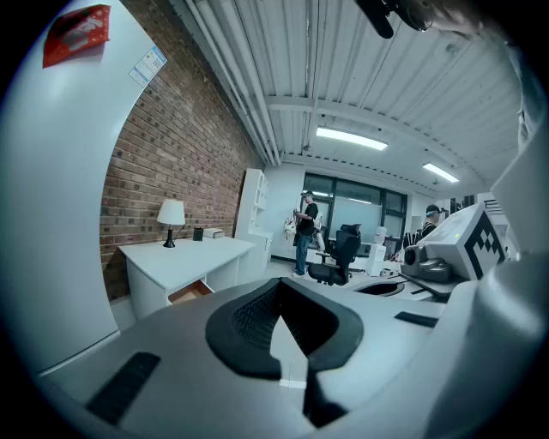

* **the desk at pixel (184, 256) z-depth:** 2.5 feet.
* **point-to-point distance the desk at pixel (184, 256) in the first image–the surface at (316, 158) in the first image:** 11.4 feet.
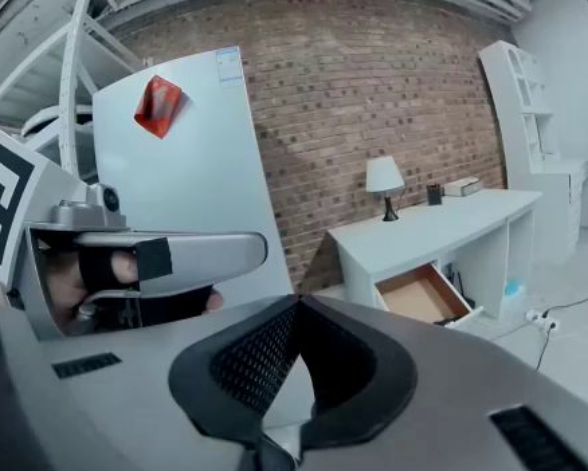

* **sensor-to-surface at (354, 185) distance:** 3.8 feet.
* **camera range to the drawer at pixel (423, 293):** 2.6 feet.
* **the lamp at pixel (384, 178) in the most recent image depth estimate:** 3.1 feet.
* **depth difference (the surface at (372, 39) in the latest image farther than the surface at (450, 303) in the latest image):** 0.7 feet.
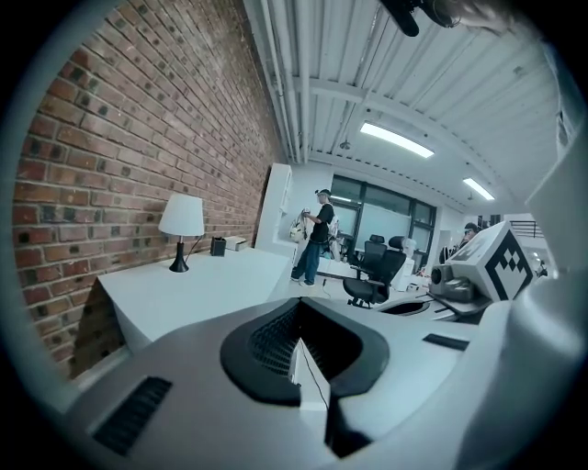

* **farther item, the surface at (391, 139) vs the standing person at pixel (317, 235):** The standing person at pixel (317, 235).
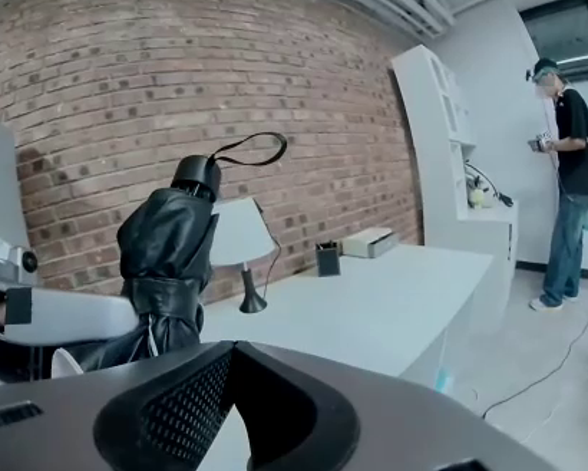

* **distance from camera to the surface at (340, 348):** 1.6 feet.
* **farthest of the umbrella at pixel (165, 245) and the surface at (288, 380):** The umbrella at pixel (165, 245).
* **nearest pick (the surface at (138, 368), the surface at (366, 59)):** The surface at (138, 368).
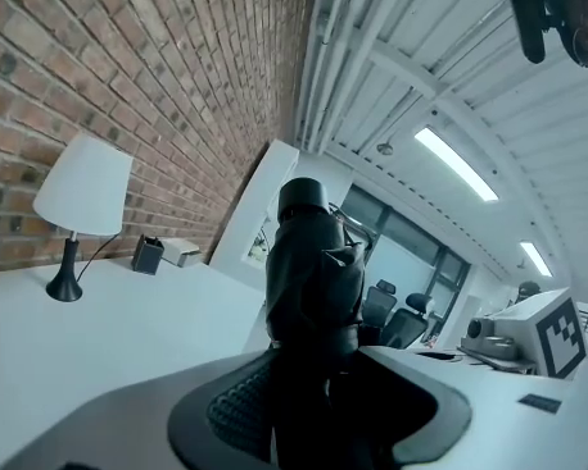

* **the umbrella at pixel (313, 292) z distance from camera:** 0.3 feet.
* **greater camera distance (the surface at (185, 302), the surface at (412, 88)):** The surface at (412, 88).
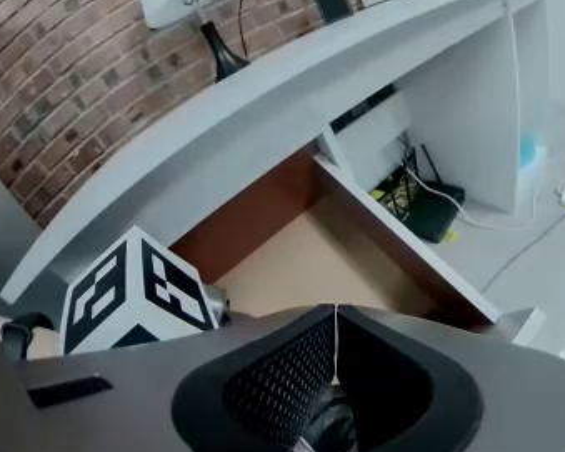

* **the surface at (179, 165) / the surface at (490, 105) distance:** 2.3 feet.
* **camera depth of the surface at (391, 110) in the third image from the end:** 4.5 feet.
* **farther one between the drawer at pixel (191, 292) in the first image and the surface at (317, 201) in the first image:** The surface at (317, 201) in the first image.
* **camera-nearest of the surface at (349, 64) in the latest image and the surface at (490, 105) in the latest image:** The surface at (349, 64) in the latest image.
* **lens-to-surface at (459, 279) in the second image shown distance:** 3.9 feet.
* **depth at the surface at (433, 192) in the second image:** 3.5 feet.
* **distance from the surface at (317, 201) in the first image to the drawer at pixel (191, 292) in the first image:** 11.2 feet.
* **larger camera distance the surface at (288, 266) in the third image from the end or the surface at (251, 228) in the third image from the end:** The surface at (288, 266) in the third image from the end.
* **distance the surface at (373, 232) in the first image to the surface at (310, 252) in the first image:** 6.5 feet.
